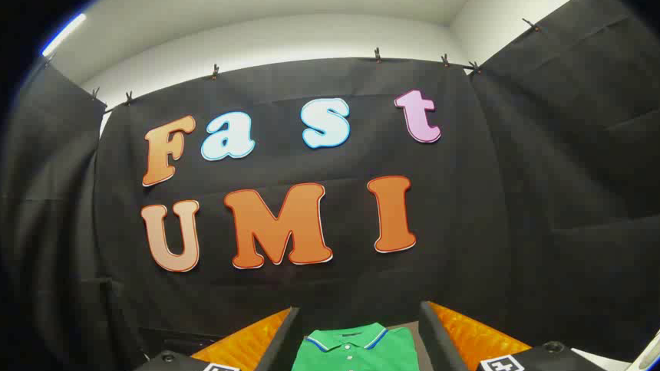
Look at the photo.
Can you tell how far the point at column 467, row 100 is from the camera? Roughly is fine.
Answer: about 1.06 meters
Do you think the point at column 432, row 97 or the point at column 288, row 296 is closer to the camera?
Answer: the point at column 288, row 296
How far does the camera sit from the point at column 175, row 306? Roughly is fine.
Answer: about 0.82 meters
Between the point at column 494, row 315 and the point at column 376, row 71, what's the distance? Roughly is fine.
Answer: about 1.43 meters
What's the depth of the point at column 494, row 315 in this frame? Roughly is fine.
Answer: about 0.79 meters
